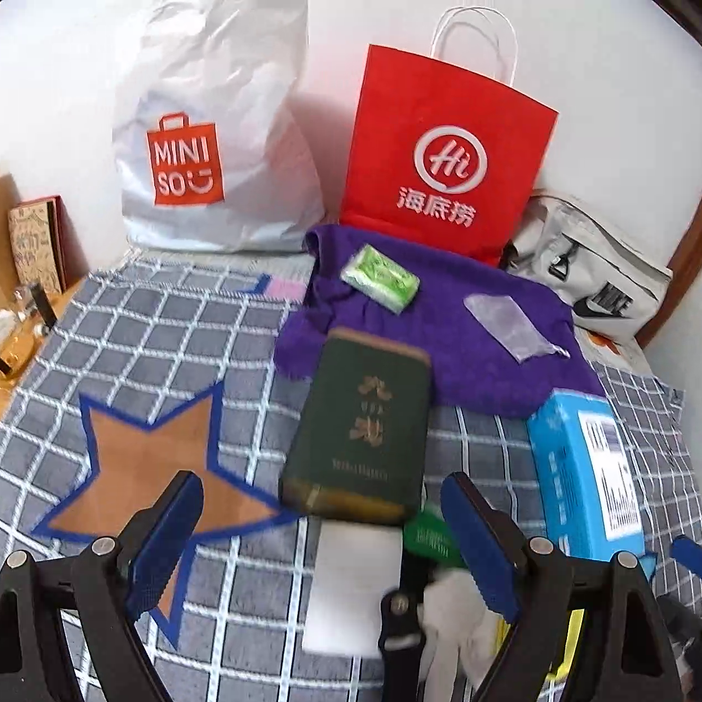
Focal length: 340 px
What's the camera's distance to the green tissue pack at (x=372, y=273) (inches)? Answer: 13.5 in
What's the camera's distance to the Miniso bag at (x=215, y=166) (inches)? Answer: 10.4 in
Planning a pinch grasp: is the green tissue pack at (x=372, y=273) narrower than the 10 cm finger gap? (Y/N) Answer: Y
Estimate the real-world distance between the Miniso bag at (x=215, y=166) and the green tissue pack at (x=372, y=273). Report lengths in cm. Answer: 19.5 cm
